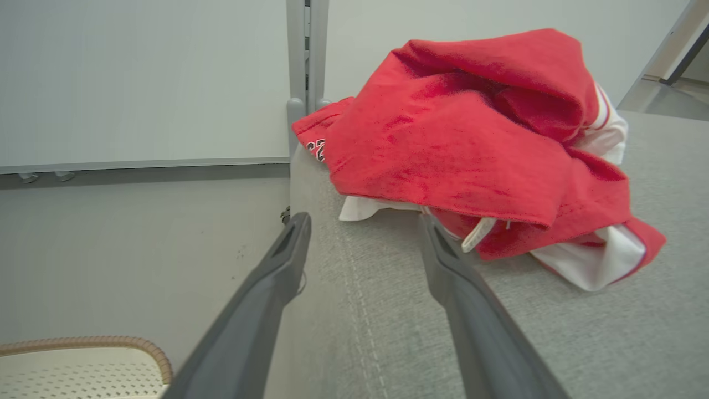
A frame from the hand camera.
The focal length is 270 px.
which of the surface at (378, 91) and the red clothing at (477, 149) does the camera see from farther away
the surface at (378, 91)
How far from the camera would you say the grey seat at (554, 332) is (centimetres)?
about 14.2 cm
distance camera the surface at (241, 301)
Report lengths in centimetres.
about 7.1 cm
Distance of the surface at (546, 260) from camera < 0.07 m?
nope
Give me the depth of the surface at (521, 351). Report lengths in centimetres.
about 5.7 cm
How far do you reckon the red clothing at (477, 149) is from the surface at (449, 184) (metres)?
about 0.024 m
